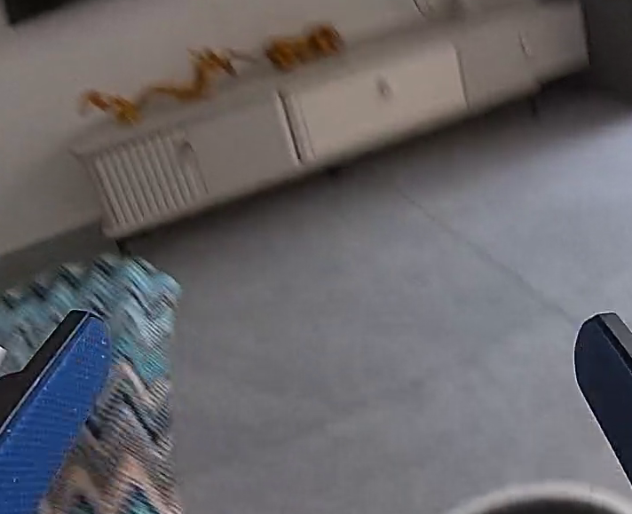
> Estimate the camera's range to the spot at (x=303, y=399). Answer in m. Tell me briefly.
The spot at (x=303, y=399) appears at a camera distance of 1.00 m.
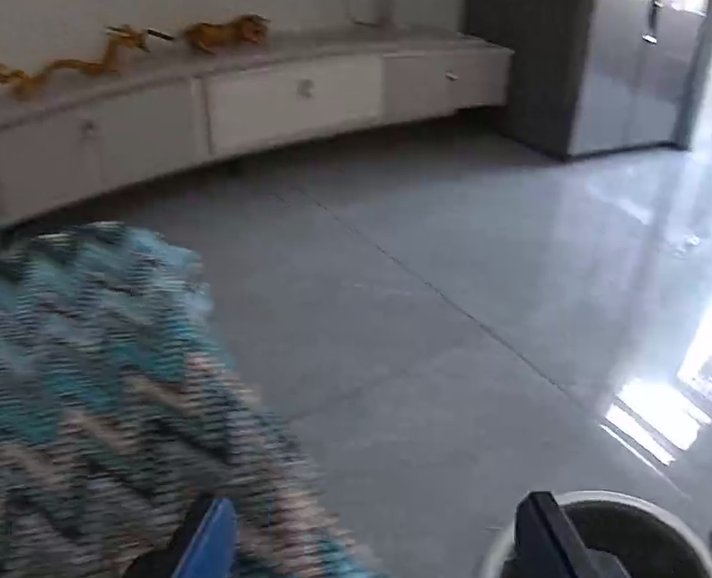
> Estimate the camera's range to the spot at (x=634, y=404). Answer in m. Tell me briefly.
The spot at (x=634, y=404) appears at a camera distance of 0.92 m.
